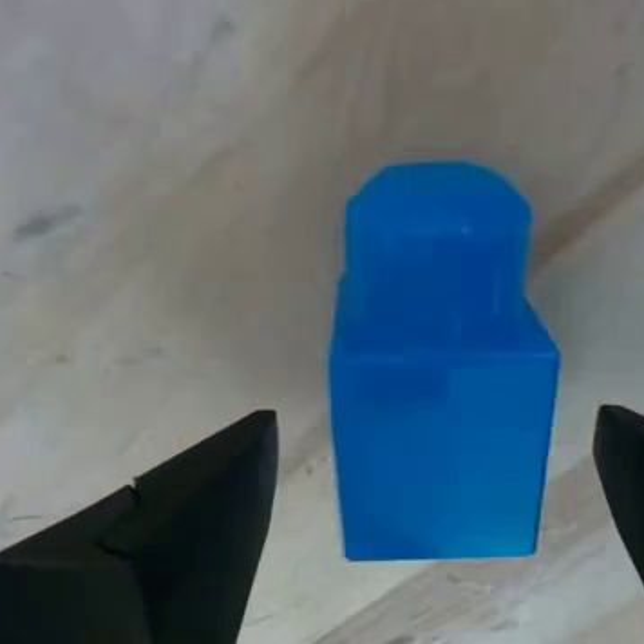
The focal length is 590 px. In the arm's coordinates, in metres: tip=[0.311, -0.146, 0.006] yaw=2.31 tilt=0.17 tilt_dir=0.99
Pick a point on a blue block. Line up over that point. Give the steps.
Blue block: pixel (440, 371)
Where the gripper would land: (433, 426)
Gap right in the image ≈ -0.002 m
Gap up in the image ≈ 0.028 m
Image right, in the arm's axes = (cos(yaw), sin(yaw)) = (cos(2.31), sin(2.31)) = (-0.674, 0.739)
Image up, in the arm's axes = (-sin(yaw), cos(yaw)) = (-0.739, -0.674)
Move = gap right × image right + gap up × image up = -0.002 × (-0.674, 0.739) + 0.028 × (-0.739, -0.674) = (-0.019, -0.020) m
Target = tip + move = (0.311, -0.146) + (-0.019, -0.020) = (0.292, -0.166) m
Length of the move = √((-0.019)² + (-0.020)²) = 0.028 m
Lined up already (within 0.02 m)? 0.028 ≥ 0.02, so no
